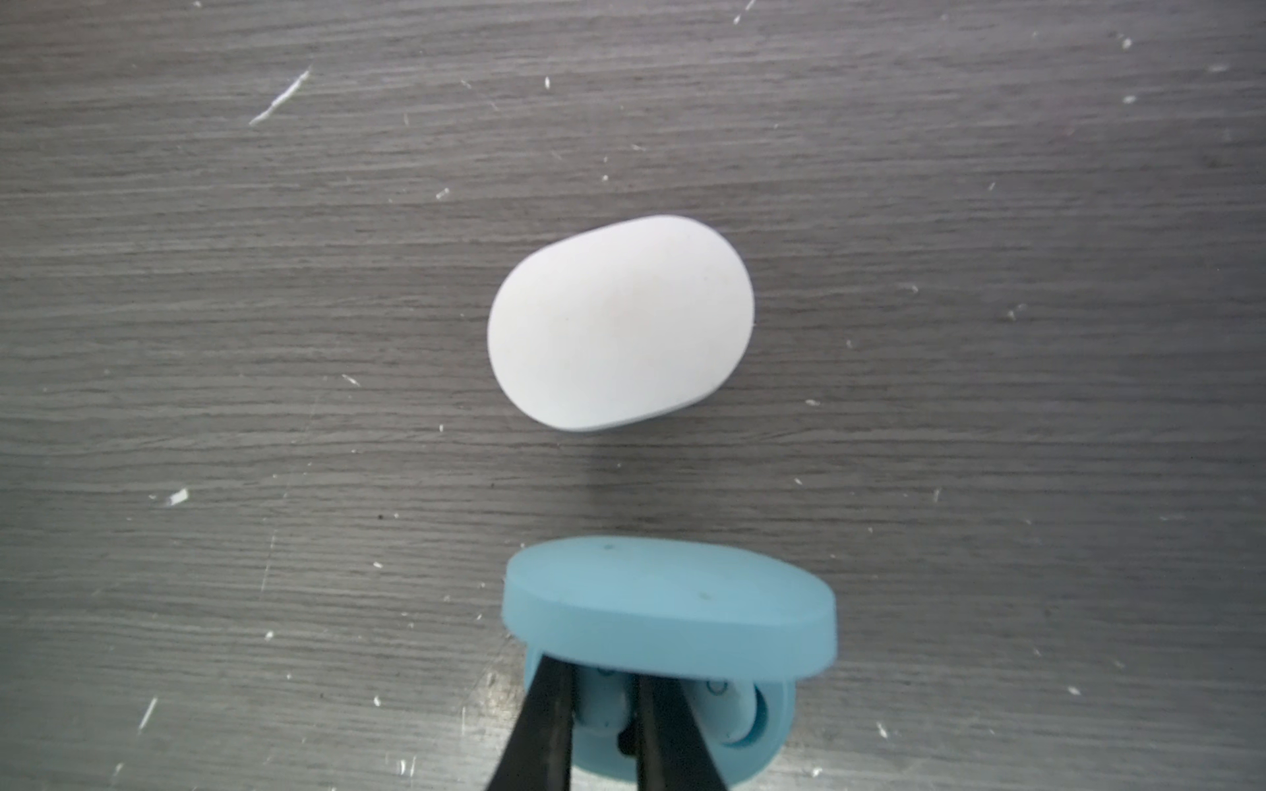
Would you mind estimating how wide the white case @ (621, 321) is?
4.1 centimeters.
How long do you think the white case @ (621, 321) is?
5.9 centimeters.
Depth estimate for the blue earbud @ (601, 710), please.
8.6 centimeters.
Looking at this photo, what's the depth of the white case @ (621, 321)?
9.5 centimeters.
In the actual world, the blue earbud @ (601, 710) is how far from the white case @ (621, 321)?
7.3 centimeters.
